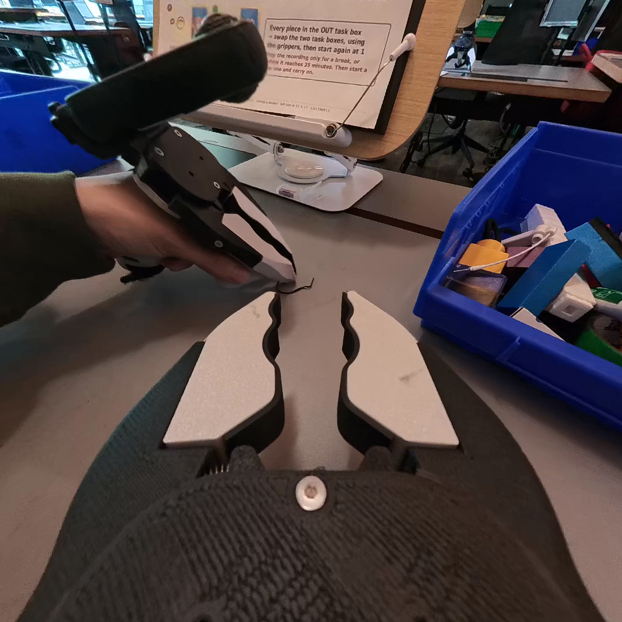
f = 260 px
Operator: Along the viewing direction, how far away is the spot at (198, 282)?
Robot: 25.9 centimetres.
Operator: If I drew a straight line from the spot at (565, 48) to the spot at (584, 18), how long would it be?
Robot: 16.4 centimetres.
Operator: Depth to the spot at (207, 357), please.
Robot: 8.6 centimetres.
